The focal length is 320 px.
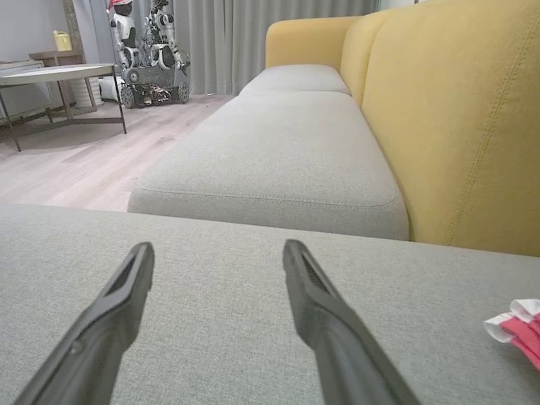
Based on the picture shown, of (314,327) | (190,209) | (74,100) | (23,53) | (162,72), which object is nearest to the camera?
(314,327)

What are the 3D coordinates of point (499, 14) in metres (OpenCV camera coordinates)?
(0.307, -0.253, 0.492)

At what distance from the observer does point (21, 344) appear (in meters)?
0.233

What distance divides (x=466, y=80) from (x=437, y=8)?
36.4 cm

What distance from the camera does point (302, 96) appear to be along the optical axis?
1.366m

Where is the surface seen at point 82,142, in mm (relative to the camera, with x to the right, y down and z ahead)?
(-1286, -422, 2065)

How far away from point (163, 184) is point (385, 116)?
0.664 m

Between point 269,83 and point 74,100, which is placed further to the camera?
point 74,100

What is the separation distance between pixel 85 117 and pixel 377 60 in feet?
8.535

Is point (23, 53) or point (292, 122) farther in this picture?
point (23, 53)

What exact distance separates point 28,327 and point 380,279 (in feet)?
1.114

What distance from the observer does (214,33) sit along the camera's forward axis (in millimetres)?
3491

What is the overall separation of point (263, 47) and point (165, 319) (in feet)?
12.107

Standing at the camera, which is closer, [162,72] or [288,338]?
[288,338]

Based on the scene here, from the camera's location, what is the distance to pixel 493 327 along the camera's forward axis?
271mm

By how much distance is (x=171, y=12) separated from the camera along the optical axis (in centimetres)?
329.2

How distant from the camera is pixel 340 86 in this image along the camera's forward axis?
5.851 ft

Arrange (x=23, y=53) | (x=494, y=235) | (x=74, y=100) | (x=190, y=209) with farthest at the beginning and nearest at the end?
1. (x=74, y=100)
2. (x=23, y=53)
3. (x=190, y=209)
4. (x=494, y=235)

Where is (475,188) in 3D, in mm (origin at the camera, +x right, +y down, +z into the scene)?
(292, -18, 515)

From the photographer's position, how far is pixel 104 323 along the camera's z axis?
0.221ft

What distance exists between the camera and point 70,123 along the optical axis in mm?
2327

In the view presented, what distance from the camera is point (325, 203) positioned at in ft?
1.976

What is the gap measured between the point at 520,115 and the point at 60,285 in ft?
1.920
